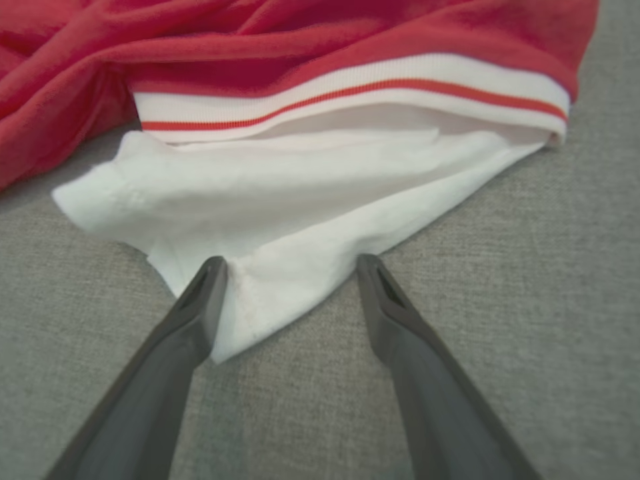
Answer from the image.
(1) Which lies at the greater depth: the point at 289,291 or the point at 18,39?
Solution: In this photo, of the point at 289,291 and the point at 18,39, the more distant one is the point at 18,39.
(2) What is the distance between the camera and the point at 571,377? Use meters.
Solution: From the viewpoint of this photo, the point at 571,377 is 0.084 meters away.
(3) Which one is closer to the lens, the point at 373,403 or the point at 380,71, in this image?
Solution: Of the point at 373,403 and the point at 380,71, the one in front from the camera's view is the point at 373,403.
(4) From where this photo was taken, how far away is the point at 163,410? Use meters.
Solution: Along the camera's viewing axis, the point at 163,410 is 0.061 meters out.
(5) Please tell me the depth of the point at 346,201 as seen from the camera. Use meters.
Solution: Along the camera's viewing axis, the point at 346,201 is 0.104 meters out.
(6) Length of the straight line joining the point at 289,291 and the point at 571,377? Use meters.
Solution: Going straight from the point at 289,291 to the point at 571,377 covers 0.073 meters.
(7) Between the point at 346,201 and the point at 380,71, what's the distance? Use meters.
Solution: The point at 346,201 and the point at 380,71 sit about 0.043 meters from each other.
